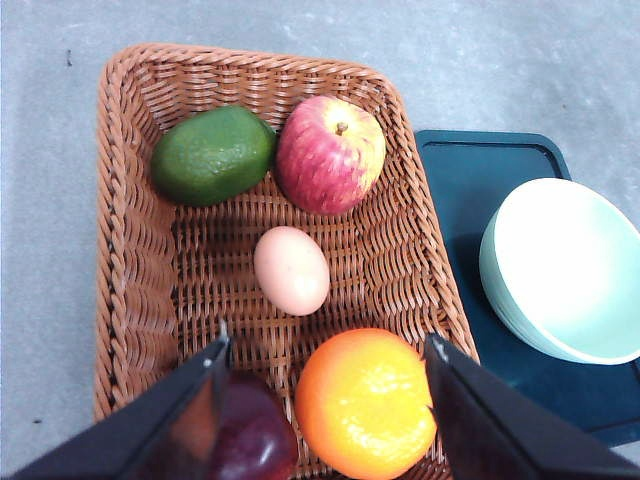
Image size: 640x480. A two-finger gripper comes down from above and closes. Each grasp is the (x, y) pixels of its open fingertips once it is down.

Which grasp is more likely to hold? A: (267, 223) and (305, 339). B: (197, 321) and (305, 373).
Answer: A

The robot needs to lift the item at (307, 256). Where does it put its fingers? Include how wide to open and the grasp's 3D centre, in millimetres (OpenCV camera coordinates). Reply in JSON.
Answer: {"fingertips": [[222, 281], [343, 275]], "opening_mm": 80, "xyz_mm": [-31, 25, 293]}

